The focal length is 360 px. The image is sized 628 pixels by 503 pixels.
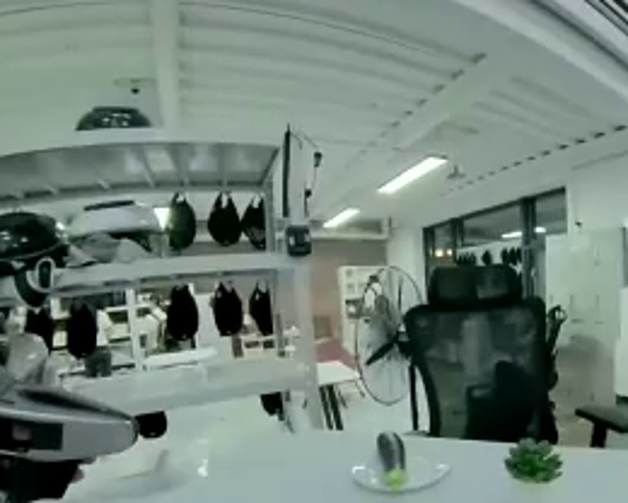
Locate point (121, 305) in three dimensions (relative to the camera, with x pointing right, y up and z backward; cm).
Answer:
(-290.1, -67.8, -557.1)

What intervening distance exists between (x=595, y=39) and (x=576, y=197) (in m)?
1.967

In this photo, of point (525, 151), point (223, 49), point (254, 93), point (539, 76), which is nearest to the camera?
point (539, 76)

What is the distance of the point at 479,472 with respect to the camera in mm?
408

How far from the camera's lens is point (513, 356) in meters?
1.063

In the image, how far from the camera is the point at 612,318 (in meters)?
2.417

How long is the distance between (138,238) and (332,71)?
1891mm

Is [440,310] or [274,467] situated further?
[440,310]

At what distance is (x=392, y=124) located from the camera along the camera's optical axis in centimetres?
339.5

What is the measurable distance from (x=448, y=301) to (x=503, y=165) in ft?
12.185

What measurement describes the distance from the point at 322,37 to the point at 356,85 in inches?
23.92

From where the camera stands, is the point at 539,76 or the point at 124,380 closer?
the point at 124,380

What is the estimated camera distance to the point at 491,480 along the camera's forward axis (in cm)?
38.2

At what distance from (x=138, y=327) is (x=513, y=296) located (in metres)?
5.438

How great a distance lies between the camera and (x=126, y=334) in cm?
557.9

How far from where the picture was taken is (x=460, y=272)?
1.225 m

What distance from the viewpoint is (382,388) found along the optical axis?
201.4cm

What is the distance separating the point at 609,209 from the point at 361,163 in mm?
2656

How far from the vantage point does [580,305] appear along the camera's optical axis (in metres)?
2.750

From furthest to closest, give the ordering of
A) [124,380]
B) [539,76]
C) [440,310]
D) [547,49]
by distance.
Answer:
[539,76], [547,49], [124,380], [440,310]

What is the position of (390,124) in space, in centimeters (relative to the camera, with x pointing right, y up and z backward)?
(64.3, 118.4, -339.8)

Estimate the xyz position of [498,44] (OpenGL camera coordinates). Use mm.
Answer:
(895, 1185, -1791)

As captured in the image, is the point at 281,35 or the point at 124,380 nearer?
the point at 124,380
